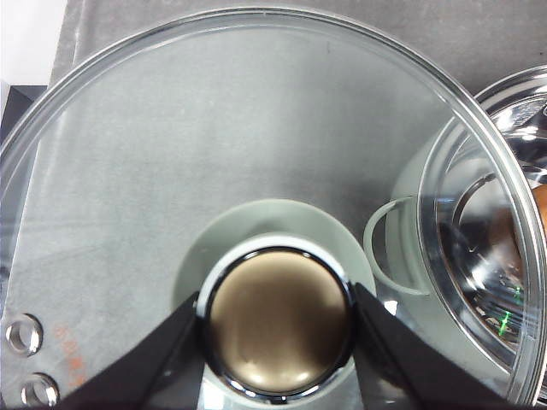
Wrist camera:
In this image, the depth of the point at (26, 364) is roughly 42.7 centimetres.
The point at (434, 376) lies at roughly 7.6 centimetres from the camera.
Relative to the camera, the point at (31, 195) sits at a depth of 47.5 centimetres.
